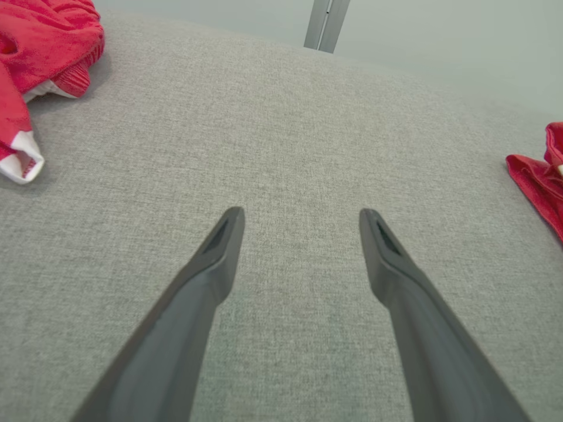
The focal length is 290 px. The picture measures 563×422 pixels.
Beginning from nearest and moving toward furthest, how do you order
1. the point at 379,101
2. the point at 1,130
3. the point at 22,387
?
the point at 22,387, the point at 1,130, the point at 379,101

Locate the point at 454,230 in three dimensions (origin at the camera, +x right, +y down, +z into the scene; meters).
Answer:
(0.116, 0.013, 0.187)

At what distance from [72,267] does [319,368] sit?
120 mm

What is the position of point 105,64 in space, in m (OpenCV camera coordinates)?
(-0.145, -0.121, 0.232)

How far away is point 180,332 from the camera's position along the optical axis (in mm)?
66

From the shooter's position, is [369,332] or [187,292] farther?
[369,332]

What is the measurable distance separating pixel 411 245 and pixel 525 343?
0.080 metres

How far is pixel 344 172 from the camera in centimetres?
19.9

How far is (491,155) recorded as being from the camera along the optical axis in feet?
0.839

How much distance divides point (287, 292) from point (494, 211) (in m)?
0.173

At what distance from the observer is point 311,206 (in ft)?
0.574

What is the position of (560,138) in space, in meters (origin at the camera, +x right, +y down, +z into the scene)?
(0.221, -0.058, 0.207)

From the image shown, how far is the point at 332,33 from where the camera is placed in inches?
24.65

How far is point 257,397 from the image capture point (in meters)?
0.118

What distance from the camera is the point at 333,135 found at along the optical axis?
0.737 ft

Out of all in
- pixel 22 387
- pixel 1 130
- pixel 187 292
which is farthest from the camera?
pixel 1 130

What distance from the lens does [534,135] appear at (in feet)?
1.056

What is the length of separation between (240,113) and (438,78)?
69.1 centimetres

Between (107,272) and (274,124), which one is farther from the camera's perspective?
(274,124)

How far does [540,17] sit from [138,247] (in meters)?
0.910

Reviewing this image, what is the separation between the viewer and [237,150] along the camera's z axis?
0.192 m

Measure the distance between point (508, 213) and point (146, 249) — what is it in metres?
0.248
